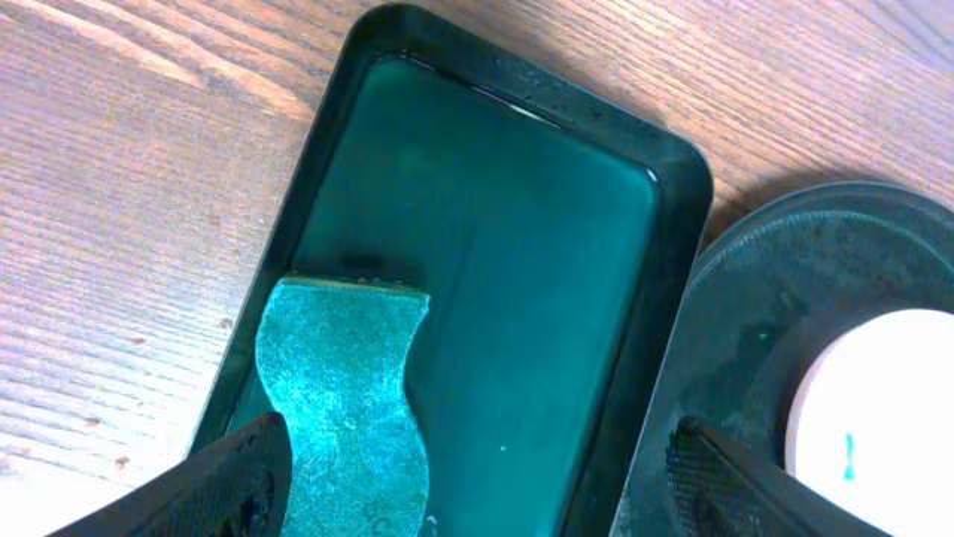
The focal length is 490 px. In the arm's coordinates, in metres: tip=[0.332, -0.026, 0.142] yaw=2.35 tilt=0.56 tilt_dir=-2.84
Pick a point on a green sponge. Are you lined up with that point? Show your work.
Green sponge: at (343, 403)
Going straight down, the gripper lands at: (399, 355)
Gap right in the image ~ -0.023 m
Gap up in the image ~ -0.021 m
Image right, in the arm's axes = (cos(yaw), sin(yaw)) = (cos(2.35), sin(2.35)) = (-0.703, 0.711)
Image up, in the arm's axes = (-sin(yaw), cos(yaw)) = (-0.711, -0.703)
Move = gap right * image right + gap up * image up = -0.023 * (-0.703, 0.711) + (-0.021) * (-0.711, -0.703) = (0.031, -0.002) m
Goal = tip + move = (0.332, -0.026) + (0.031, -0.002) = (0.363, -0.028) m
Distance to move = sqrt(0.031**2 + (-0.002)**2) = 0.031 m
Lined up (within 0.02 m)? 0.031 >= 0.02, so no
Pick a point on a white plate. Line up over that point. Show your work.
White plate: at (880, 403)
Going straight down, the gripper lands at: (399, 355)
Gap right in the image ~ 0.309 m
Gap up in the image ~ -0.042 m
Image right, in the arm's axes = (cos(yaw), sin(yaw)) = (cos(2.35), sin(2.35)) = (-0.703, 0.711)
Image up, in the arm's axes = (-sin(yaw), cos(yaw)) = (-0.711, -0.703)
Move = gap right * image right + gap up * image up = 0.309 * (-0.703, 0.711) + (-0.042) * (-0.711, -0.703) = (-0.187, 0.249) m
Goal = tip + move = (0.332, -0.026) + (-0.187, 0.249) = (0.145, 0.223) m
Distance to move = sqrt((-0.187)**2 + 0.249**2) = 0.311 m
Already lined up (within 0.02 m)? 0.311 >= 0.02, so no
